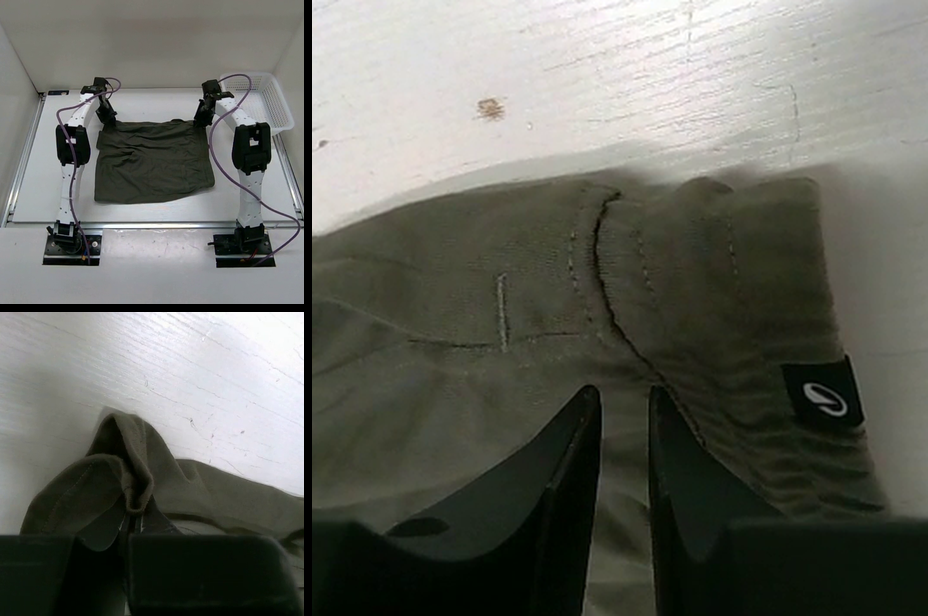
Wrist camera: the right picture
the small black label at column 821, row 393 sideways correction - right 4.3 centimetres
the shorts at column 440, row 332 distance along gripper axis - 2.4 centimetres
